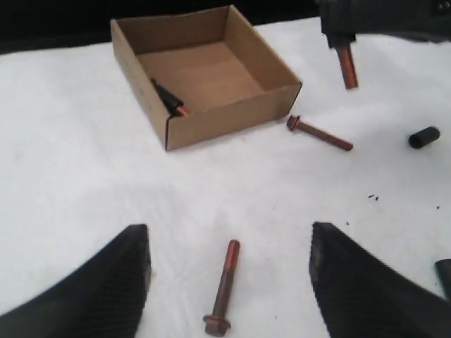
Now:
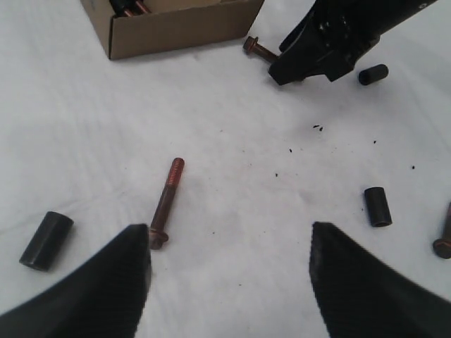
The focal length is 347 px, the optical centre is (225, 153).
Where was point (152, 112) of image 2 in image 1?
[207, 195]
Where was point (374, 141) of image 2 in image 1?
[437, 207]
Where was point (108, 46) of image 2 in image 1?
[165, 140]
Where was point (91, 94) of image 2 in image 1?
[152, 183]
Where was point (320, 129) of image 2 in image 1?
[376, 198]
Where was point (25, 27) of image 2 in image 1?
[95, 131]
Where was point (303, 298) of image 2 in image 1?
out of view
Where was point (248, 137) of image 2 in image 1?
[301, 213]
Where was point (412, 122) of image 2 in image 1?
out of view
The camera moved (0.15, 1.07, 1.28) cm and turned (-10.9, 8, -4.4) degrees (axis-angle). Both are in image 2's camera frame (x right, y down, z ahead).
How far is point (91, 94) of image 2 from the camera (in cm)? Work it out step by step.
In image 1: (152, 183)
Lens distortion: small
Without the rotation = (152, 183) rotated by (10.9, -8, 4.4) degrees = (99, 109)
Disparity in y = 109 − 94 = 15 px
Pixels from centre = 109 − 153 = -44 px
Depth = (focal length × move down − pixels from centre × move ahead) / disparity = (347 × 1.07 − (-44) × 1.28) / 15 = (371.29 − (-56.32)) / 15 = 427.61 / 15 = 28.5 cm
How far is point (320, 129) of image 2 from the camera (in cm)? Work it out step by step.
In image 1: (376, 198)
Lens distortion: small
Without the rotation = (376, 198) rotated by (10.9, -8, 4.4) degrees = (319, 140)
Disparity in y = 140 − 129 = 11 px
Pixels from centre = 140 − 153 = -13 px
Depth = (focal length × move down − pixels from centre × move ahead) / disparity = (347 × 1.07 − (-13) × 1.28) / 11 = (371.29 − (-16.64)) / 11 = 387.93 / 11 = 35.3 cm
